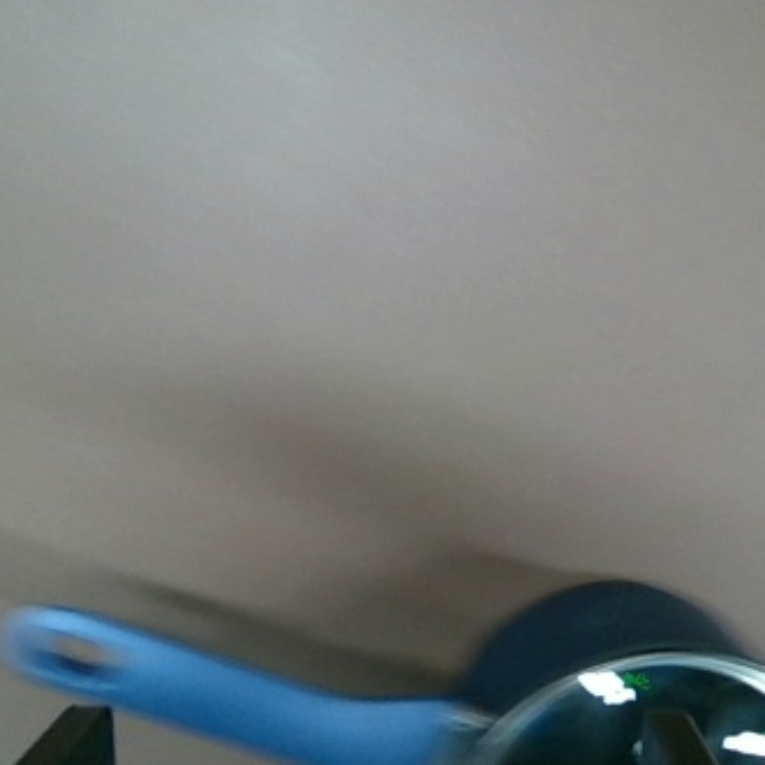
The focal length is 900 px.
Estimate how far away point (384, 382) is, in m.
0.40
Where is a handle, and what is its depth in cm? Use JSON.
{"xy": [225, 699], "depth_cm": 33.1}
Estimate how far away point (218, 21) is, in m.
0.37
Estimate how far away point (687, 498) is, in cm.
42.4
